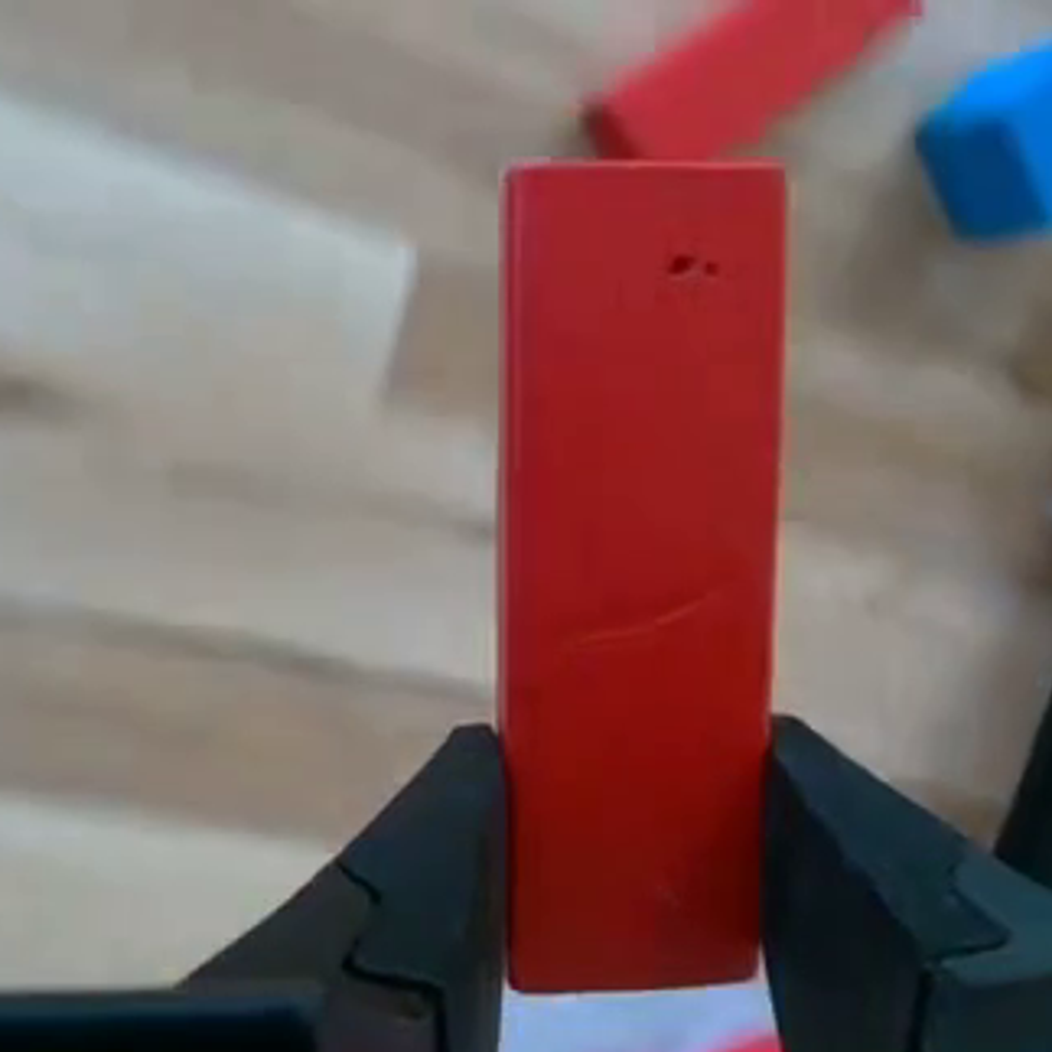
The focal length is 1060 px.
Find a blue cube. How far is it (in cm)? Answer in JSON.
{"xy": [1030, 144], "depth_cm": 22.4}
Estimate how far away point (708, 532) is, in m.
0.090
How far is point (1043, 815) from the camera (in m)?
0.281
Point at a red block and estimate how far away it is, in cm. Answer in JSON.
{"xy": [639, 490], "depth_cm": 8.9}
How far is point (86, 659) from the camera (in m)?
0.217
